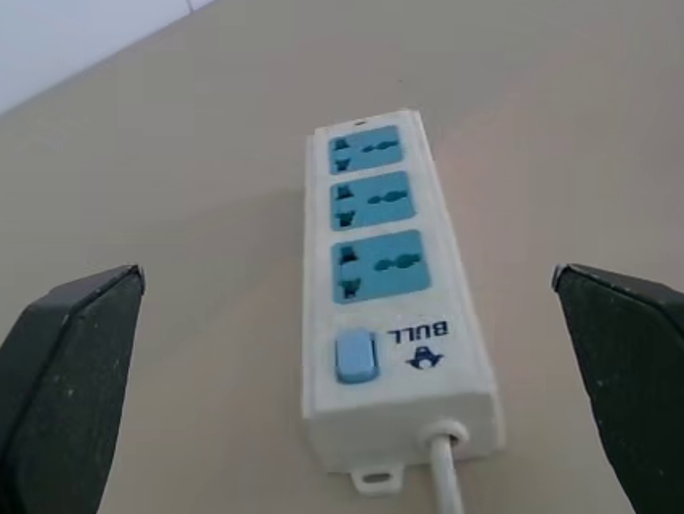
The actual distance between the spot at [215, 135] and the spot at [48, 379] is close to 13.2 in.
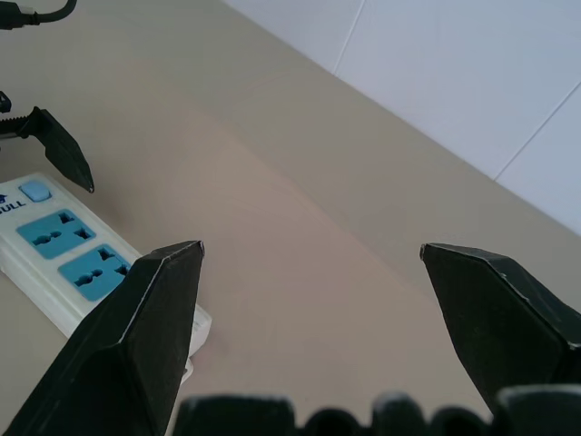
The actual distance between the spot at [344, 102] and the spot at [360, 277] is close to 14.5 in.
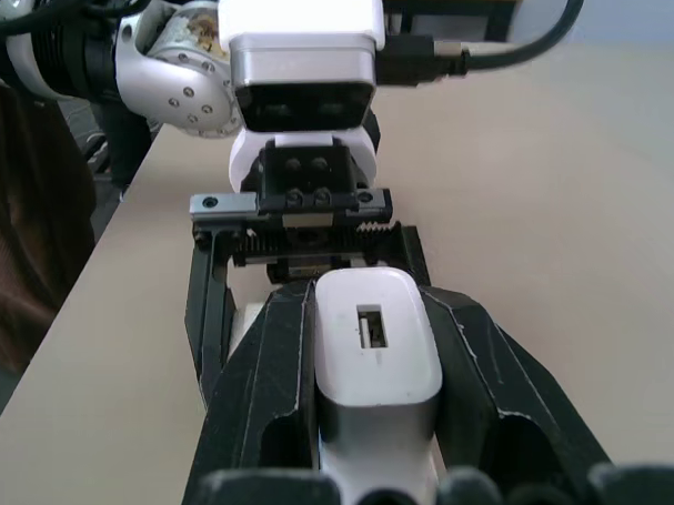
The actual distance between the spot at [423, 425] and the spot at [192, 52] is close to 8.5 in.
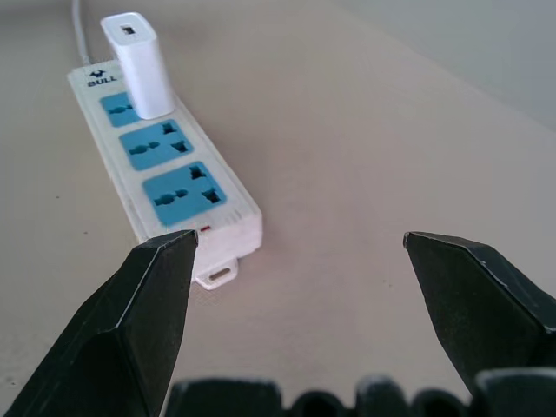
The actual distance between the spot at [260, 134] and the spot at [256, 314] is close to 5.2 in.
